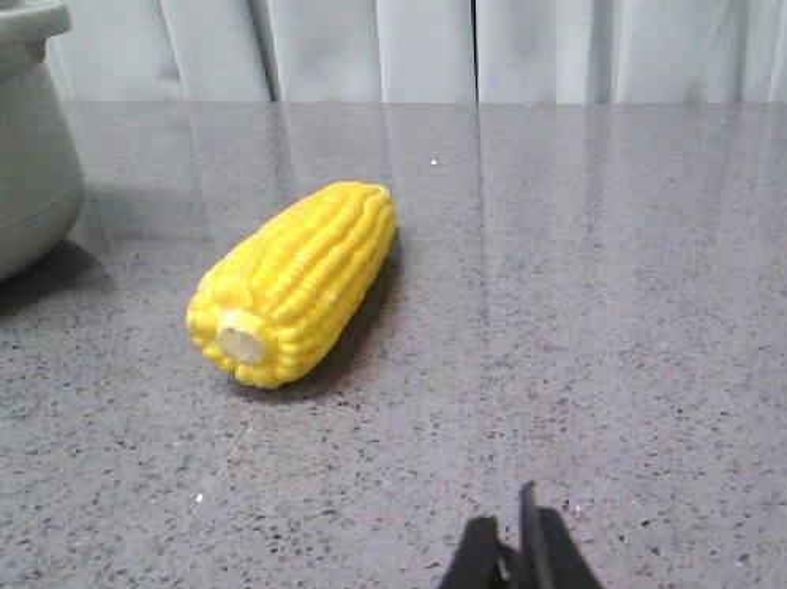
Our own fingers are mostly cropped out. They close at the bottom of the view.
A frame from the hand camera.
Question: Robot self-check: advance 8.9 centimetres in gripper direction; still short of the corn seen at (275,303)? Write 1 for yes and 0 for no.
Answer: 1

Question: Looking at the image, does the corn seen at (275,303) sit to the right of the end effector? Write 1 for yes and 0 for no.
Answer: 0

